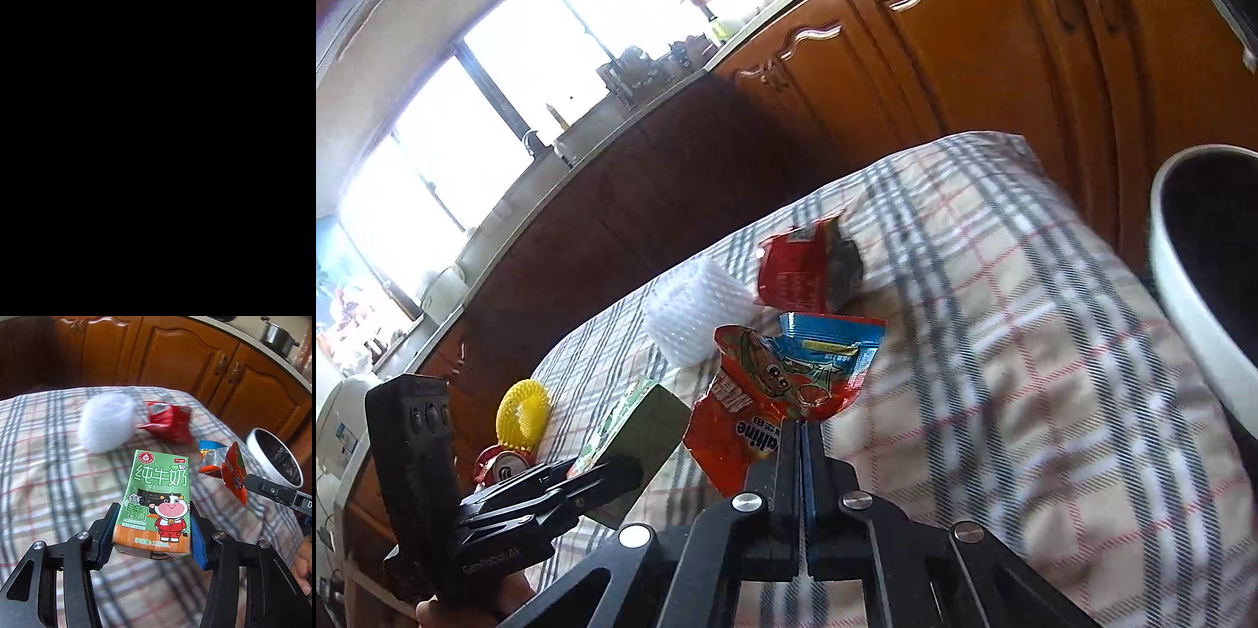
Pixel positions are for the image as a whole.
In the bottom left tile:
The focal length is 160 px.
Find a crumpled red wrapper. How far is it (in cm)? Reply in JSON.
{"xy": [169, 422], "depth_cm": 21.1}
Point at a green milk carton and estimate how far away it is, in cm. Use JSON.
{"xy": [156, 499], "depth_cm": 10.3}
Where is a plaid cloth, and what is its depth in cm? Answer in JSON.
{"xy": [17, 476], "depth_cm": 13.3}
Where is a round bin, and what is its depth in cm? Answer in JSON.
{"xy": [276, 461], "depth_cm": 38.4}
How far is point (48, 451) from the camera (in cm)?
16.8
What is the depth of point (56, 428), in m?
0.196
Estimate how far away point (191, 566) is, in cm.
13.0
